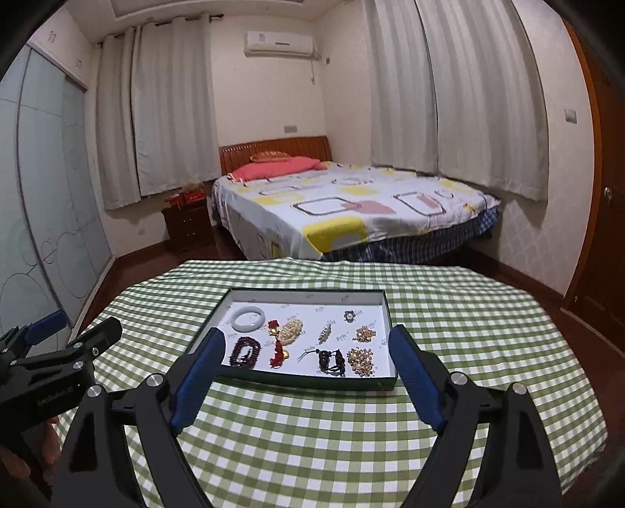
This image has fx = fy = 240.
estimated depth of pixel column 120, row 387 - 12 inches
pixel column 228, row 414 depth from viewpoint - 11 inches
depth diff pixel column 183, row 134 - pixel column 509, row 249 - 29 inches
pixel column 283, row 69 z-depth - 85 inches
